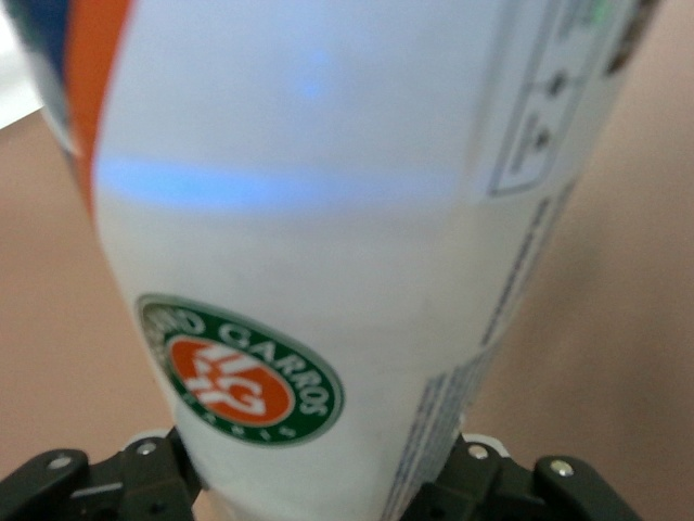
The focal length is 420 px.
depth order the spot at pixel <570, 216> vs the spot at pixel <492, 275> - farther = spot at pixel <570, 216>
depth order the spot at pixel <172, 284> vs the spot at pixel <251, 496> - farther = spot at pixel <251, 496>
depth order the spot at pixel <643, 219> vs the spot at pixel <244, 398> - farther = spot at pixel <643, 219>
depth at the spot at pixel <421, 505> (centimetres) = 8.5
distance between the spot at pixel <421, 505> and the spot at pixel <172, 284> (centimetres) = 6.5
